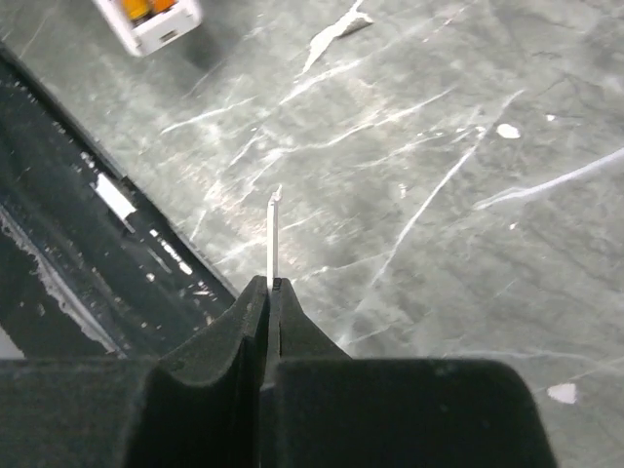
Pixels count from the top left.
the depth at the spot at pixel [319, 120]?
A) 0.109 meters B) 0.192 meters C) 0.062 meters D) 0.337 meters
B

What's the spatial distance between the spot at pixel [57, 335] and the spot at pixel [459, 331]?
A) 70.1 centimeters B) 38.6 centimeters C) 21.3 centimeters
C

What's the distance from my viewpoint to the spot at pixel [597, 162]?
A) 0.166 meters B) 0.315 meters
A

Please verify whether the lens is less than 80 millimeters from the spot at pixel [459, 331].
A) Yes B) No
B

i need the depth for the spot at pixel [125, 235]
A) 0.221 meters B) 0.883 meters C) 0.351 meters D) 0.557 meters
A

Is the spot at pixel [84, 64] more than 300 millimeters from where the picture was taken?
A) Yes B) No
B

